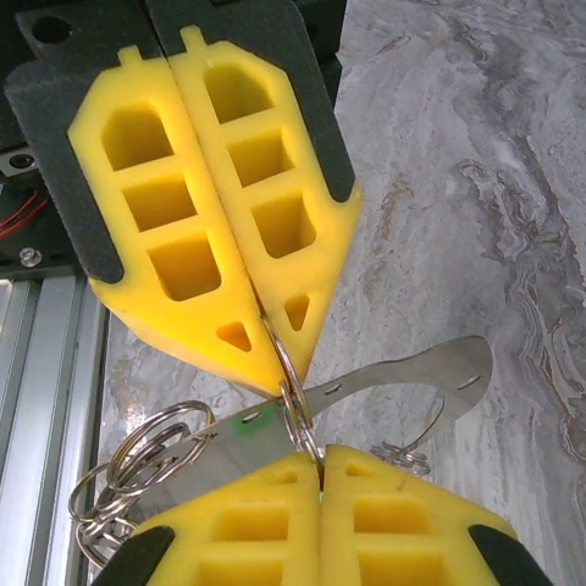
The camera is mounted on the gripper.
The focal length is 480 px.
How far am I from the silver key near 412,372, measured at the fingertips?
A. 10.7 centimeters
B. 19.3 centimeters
B. 19.3 centimeters
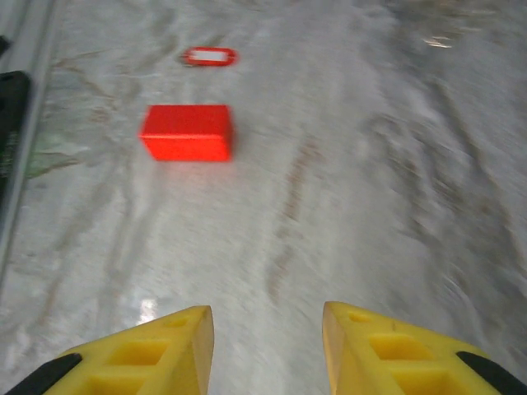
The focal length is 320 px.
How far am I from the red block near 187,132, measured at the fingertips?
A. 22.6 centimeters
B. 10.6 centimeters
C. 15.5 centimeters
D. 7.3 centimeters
C. 15.5 centimeters
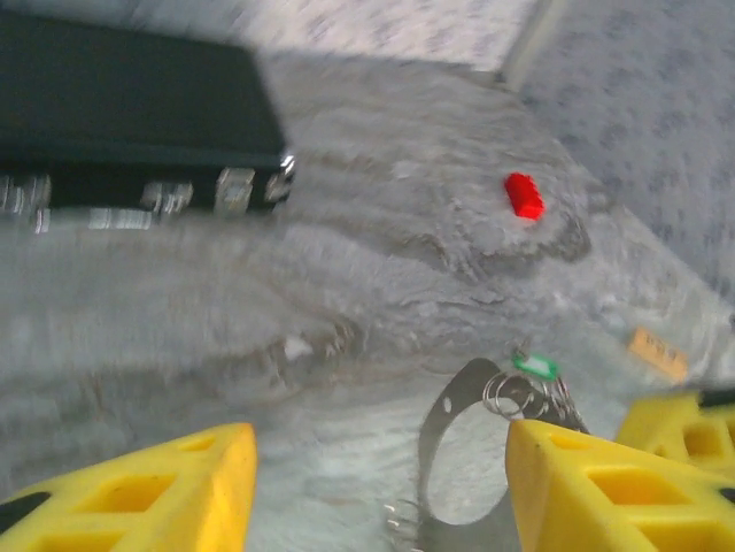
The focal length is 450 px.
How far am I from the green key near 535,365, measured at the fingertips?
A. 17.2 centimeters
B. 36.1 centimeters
B. 36.1 centimeters
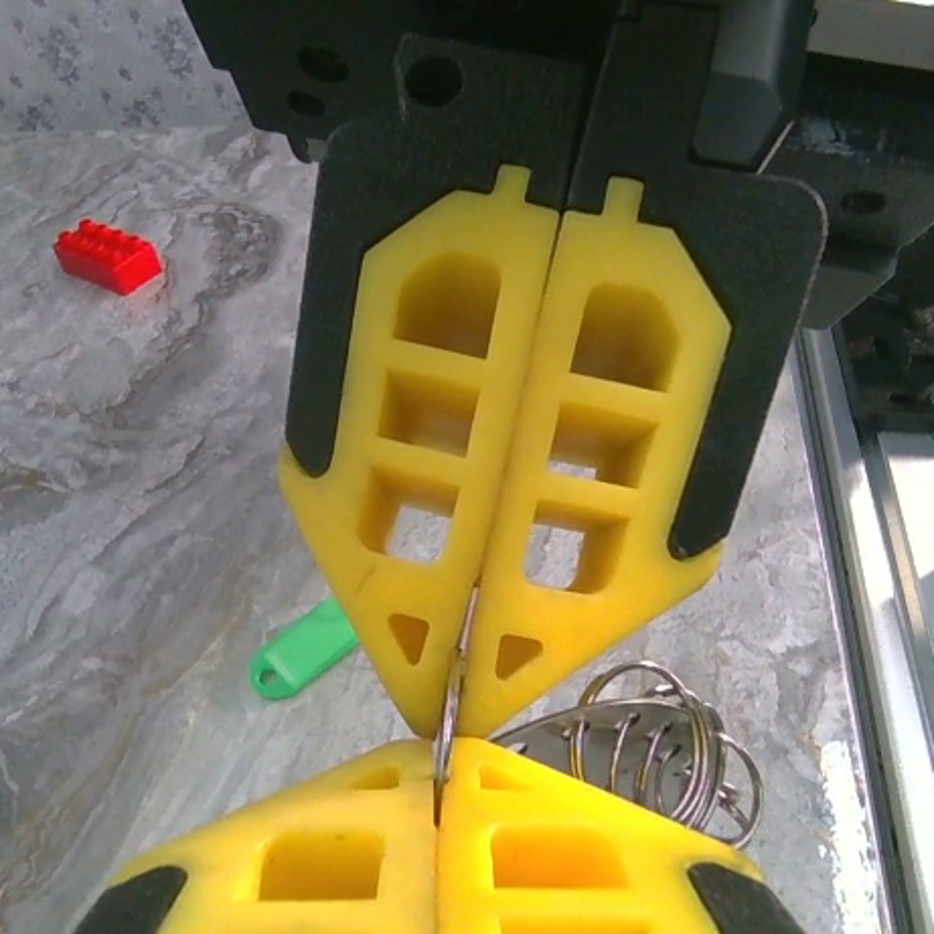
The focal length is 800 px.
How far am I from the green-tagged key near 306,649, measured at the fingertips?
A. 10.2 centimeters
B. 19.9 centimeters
B. 19.9 centimeters
